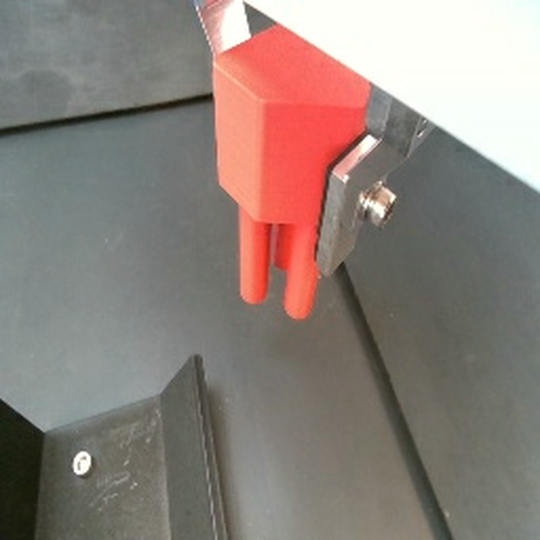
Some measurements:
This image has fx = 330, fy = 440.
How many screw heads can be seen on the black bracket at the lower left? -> There is one screw head on it.
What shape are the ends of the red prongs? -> Rounded
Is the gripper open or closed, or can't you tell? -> Can't tell for sure
please estimate depth for the prongs seen at column 300, row 279
Measure in centimeters. -> Around 16.7 centimetres.
